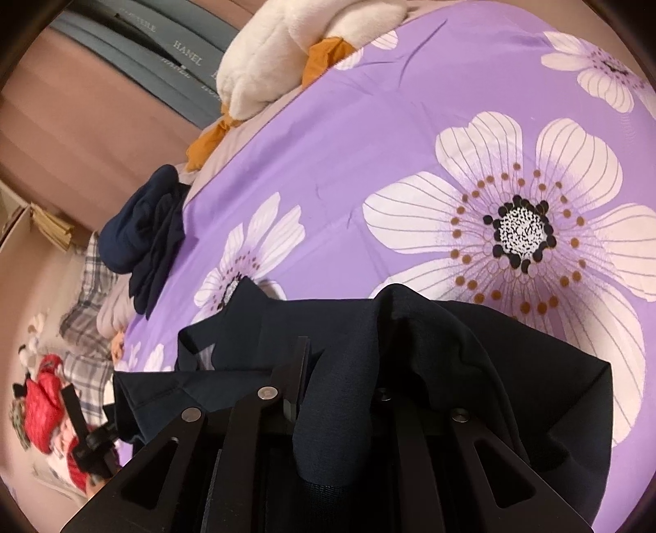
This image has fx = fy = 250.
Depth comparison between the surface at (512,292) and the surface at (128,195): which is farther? surface at (128,195)
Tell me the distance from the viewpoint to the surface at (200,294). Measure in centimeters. 35.6
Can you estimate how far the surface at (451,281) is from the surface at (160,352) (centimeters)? 48.6
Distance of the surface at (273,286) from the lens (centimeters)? 24.2
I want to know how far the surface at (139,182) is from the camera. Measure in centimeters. 99.6
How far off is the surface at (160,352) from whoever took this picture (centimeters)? 39.4
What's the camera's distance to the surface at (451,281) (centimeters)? 13.6
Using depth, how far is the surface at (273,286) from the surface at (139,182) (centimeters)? 131.8
